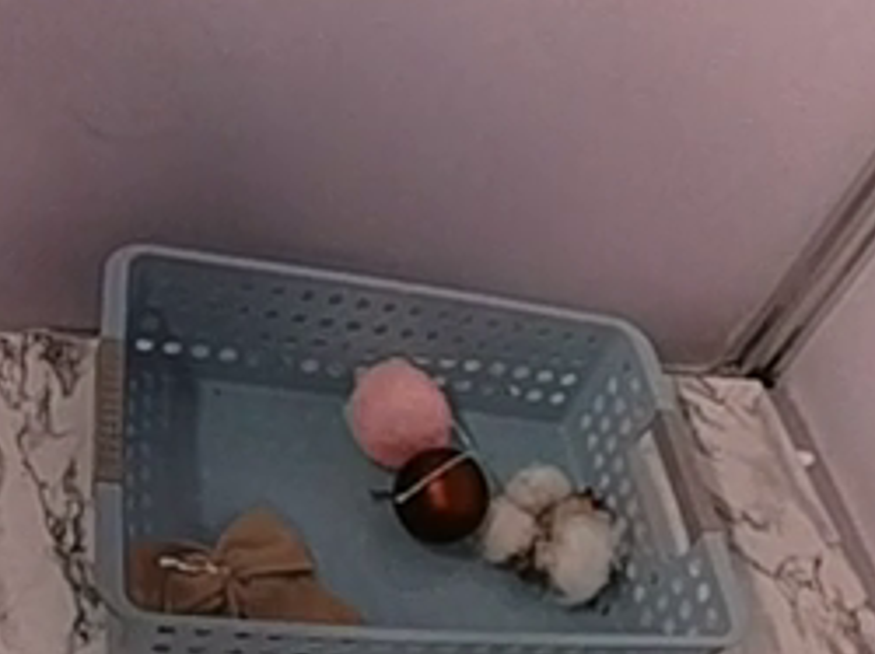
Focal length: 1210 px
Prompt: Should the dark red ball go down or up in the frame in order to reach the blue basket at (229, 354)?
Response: Up.

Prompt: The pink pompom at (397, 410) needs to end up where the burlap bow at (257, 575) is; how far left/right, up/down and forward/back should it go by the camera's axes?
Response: 6.3 cm left / 7.5 cm down / 6.6 cm back.

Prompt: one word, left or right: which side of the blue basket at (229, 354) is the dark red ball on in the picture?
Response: Right.

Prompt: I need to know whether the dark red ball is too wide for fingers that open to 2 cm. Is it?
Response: Yes.

